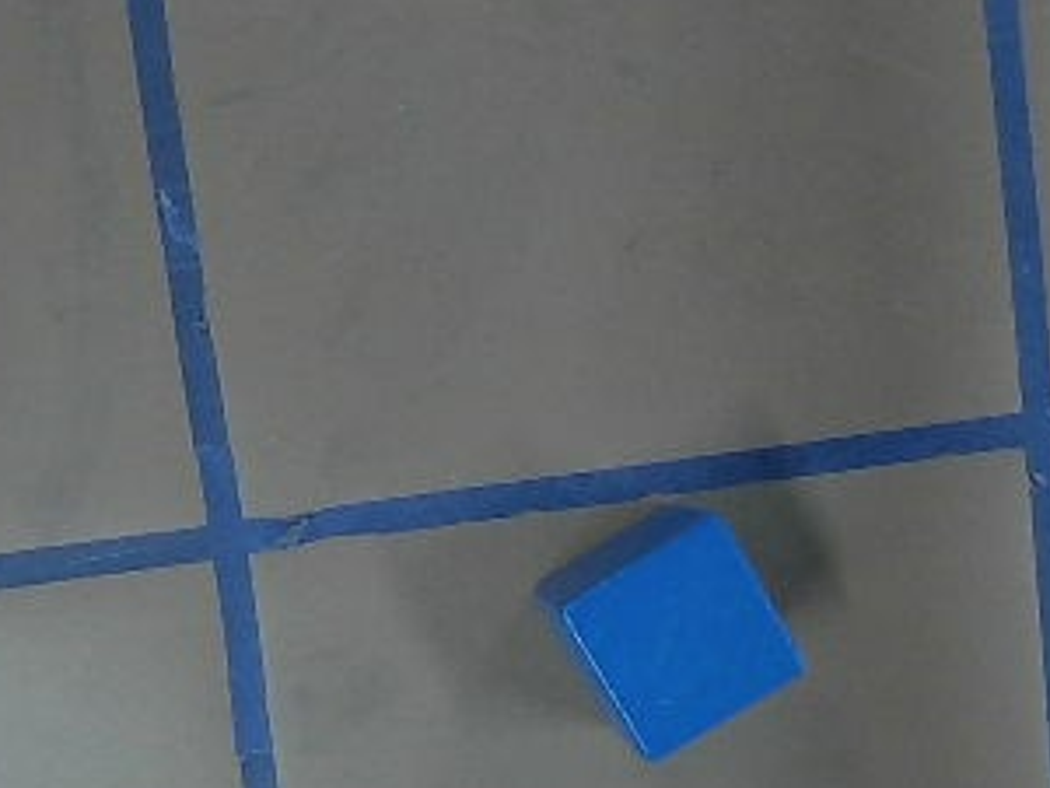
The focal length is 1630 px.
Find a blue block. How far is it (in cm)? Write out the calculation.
Pixel: (666, 611)
Edge pixels: (591, 676), (757, 578)
Size in pixels = sqrt((757 - 591)^2 + (676 - 578)^2) = 193 px
Physical size: about 5.0 cm
Distance from the camera = focal length * physical size / size in pixels = 1630 * 5.0 / 193 = 42.2 cm
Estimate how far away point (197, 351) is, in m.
0.45
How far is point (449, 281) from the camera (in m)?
0.46
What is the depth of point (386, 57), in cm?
44.8
